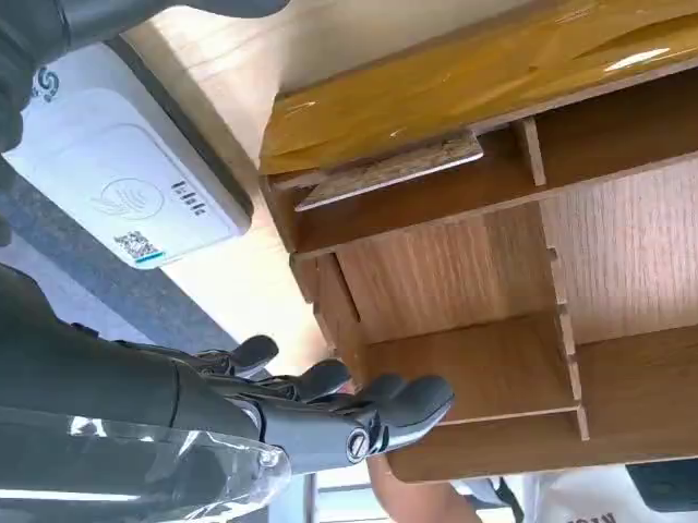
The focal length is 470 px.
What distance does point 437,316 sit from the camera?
26.8 centimetres

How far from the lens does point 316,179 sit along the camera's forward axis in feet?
0.61

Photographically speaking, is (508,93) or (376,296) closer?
(508,93)

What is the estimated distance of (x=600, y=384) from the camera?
25.1cm

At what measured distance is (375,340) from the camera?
11.03 inches

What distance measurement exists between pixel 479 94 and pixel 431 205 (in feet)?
0.15

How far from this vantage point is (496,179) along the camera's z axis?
0.629ft

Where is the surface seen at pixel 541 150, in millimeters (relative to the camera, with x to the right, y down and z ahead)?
(76, -44, 191)

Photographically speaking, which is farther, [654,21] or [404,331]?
[404,331]

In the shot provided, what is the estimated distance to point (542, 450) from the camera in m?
0.24

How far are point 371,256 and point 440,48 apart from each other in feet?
0.34

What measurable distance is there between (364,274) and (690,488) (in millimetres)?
328

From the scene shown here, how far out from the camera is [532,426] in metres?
0.25

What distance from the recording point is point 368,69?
0.699ft

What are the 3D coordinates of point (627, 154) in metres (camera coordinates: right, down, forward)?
(0.102, -0.040, 0.177)

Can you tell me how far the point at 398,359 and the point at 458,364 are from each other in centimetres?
3.3

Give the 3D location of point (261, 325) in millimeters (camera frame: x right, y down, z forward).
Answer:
(-72, 52, 381)

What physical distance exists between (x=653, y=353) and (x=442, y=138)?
177 millimetres

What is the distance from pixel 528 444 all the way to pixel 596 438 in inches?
1.24

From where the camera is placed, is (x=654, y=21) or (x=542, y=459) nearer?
(x=654, y=21)

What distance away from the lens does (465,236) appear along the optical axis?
9.45 inches
